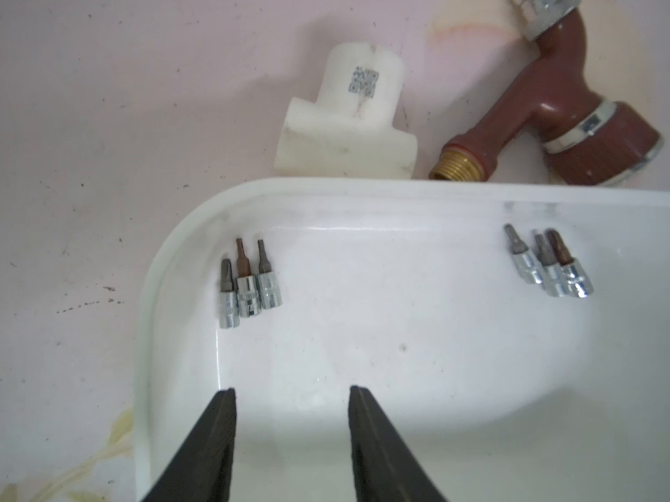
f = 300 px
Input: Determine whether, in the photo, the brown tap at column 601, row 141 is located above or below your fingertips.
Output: Above
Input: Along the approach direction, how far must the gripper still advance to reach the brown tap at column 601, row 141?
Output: 0.085 m
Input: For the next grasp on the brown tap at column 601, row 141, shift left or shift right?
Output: Right
